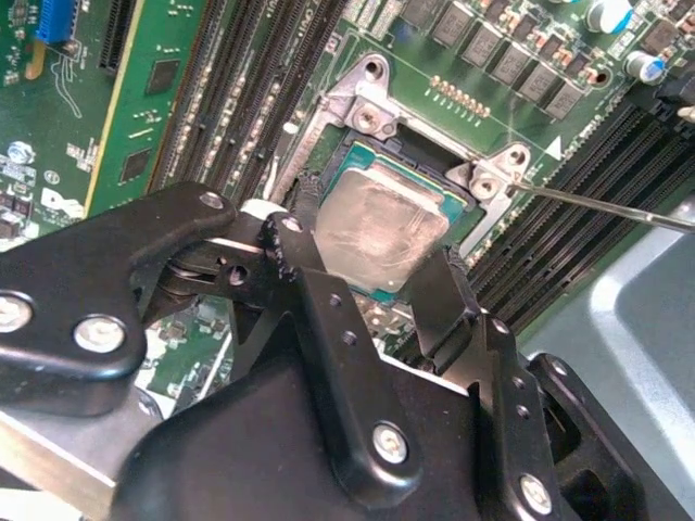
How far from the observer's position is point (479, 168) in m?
0.14

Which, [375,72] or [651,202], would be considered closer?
[375,72]

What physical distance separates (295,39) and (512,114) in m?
0.07

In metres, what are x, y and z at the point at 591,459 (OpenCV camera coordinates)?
(0.052, 0.043, 0.090)

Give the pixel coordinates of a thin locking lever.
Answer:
(608,204)

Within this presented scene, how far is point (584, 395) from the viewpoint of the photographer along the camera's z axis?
105 mm

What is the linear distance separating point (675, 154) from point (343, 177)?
11.1 centimetres

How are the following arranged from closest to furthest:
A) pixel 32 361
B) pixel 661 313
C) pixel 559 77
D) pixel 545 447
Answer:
pixel 32 361
pixel 545 447
pixel 559 77
pixel 661 313

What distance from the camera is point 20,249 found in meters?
0.06

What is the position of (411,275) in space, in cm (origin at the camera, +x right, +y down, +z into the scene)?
(2.4, 0.6, 16.1)

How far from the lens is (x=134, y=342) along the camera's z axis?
0.196 ft

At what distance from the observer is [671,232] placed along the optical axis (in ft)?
0.51

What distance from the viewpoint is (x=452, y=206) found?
0.490 feet

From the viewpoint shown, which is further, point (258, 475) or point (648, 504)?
point (648, 504)

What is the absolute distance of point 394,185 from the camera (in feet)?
0.47

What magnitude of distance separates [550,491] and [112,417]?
0.220 ft

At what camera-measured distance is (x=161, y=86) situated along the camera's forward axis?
11.9 centimetres

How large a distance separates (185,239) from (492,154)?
104 mm
